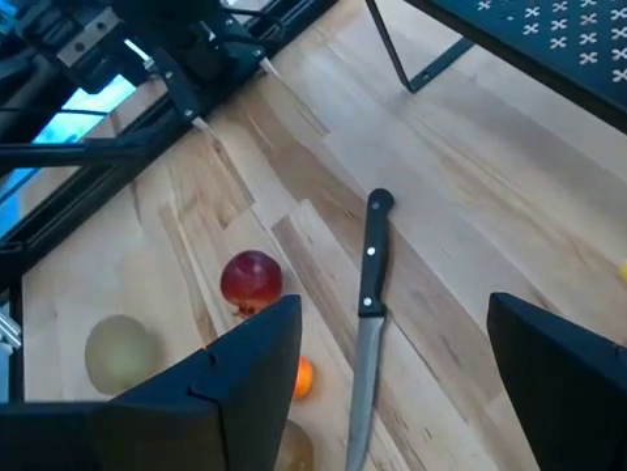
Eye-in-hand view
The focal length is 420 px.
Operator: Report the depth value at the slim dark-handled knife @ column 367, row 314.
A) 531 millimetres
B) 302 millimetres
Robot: B) 302 millimetres
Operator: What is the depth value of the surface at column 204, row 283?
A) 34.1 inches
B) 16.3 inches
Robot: B) 16.3 inches
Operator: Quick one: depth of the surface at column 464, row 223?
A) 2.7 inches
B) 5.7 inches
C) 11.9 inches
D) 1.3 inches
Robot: C) 11.9 inches
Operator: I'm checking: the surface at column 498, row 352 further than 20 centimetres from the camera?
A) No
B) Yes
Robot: A) No
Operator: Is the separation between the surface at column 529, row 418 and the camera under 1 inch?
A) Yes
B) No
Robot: B) No
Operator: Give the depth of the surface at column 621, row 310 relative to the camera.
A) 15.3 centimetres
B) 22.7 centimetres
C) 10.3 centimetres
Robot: B) 22.7 centimetres
